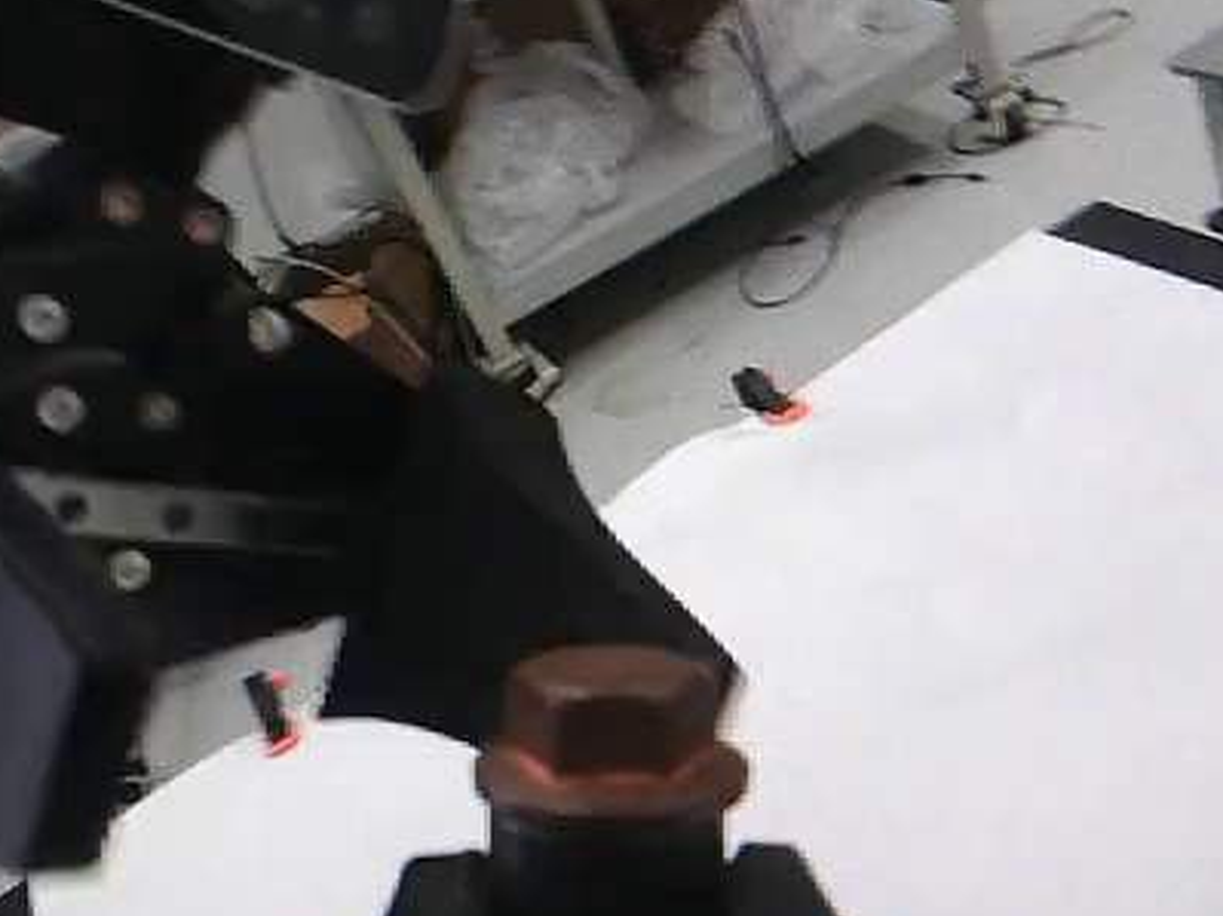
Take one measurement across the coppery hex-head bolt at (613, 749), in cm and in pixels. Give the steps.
Physical size ≈ 1.2 cm
Edge pixels: (613, 647), (613, 816)
Size in the image = 816 - 647 = 169 px
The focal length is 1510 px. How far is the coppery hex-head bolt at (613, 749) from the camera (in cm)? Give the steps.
Distance from the camera = focal length * physical size / size in the image = 1510 * 1.2 / 169 = 10.7 cm
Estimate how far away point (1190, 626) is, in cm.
53.3
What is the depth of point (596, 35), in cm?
286.0
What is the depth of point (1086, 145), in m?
2.345
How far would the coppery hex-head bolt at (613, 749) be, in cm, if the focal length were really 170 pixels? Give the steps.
Distance from the camera = focal length * physical size / size in the image = 170 * 1.2 / 169 = 1.2 cm
